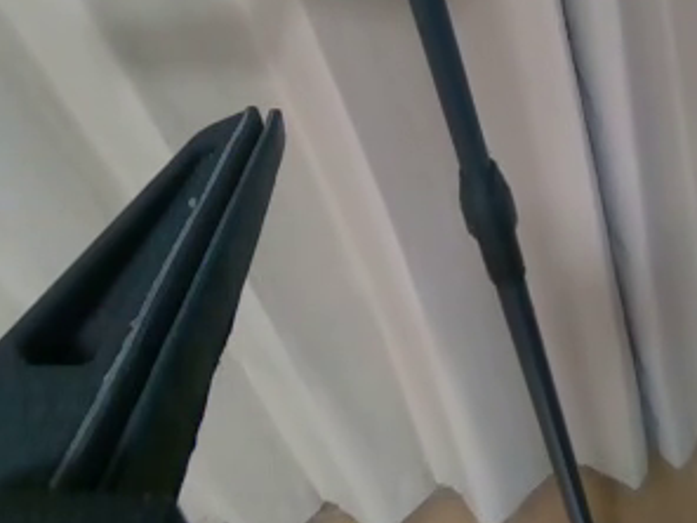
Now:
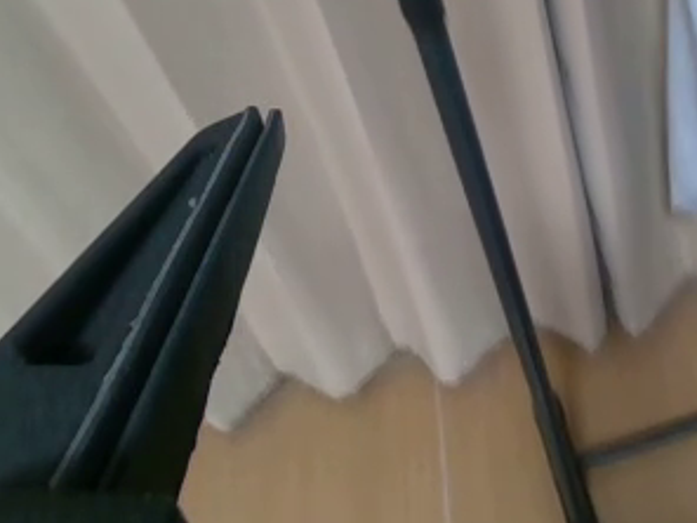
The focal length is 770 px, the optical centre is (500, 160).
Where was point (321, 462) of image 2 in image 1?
out of view
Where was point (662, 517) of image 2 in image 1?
out of view
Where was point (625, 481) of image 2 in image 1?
out of view
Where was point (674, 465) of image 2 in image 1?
out of view
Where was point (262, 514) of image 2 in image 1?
out of view
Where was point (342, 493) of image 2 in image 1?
out of view
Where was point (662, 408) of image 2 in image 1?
out of view
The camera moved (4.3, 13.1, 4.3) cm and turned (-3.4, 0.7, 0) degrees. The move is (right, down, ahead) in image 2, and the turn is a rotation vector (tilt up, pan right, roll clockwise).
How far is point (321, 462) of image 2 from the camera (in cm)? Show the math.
Same point in image 1: out of view, so can't triangulate
Depth by eye ≈ 112.6 cm
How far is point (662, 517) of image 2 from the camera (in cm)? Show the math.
Same point in image 1: out of view, so can't triangulate
Depth by eye ≈ 97.1 cm
